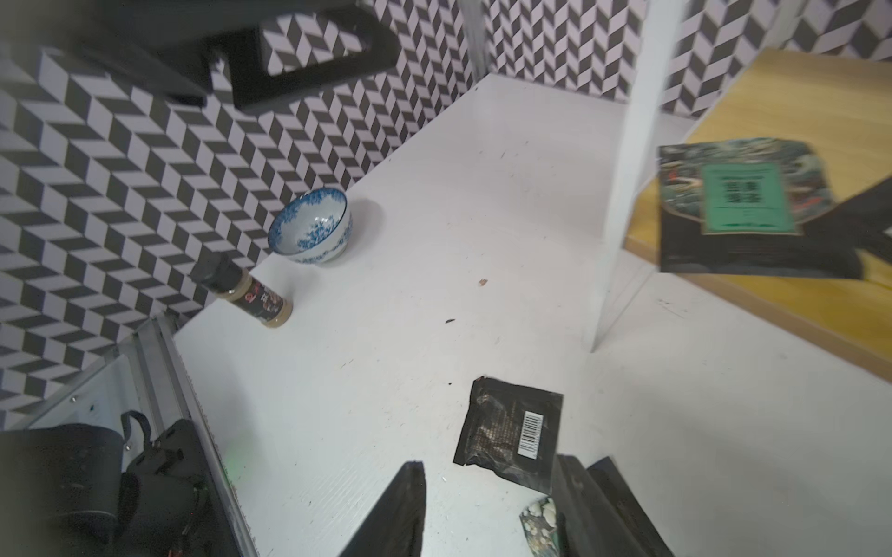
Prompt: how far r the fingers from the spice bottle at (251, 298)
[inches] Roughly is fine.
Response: 14 in

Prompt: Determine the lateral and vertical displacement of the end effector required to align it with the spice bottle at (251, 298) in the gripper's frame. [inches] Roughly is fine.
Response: 10 in left and 3 in down

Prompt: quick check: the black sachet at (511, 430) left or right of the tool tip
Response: right

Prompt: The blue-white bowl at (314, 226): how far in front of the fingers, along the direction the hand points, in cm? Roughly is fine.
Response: 37 cm

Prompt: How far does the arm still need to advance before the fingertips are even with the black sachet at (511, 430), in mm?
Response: 138 mm

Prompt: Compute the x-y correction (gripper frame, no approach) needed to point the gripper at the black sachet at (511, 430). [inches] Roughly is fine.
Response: 1 in right and 6 in down

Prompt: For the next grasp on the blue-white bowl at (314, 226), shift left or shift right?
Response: left

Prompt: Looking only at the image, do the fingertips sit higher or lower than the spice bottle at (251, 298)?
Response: lower

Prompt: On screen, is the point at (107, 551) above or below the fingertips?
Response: below

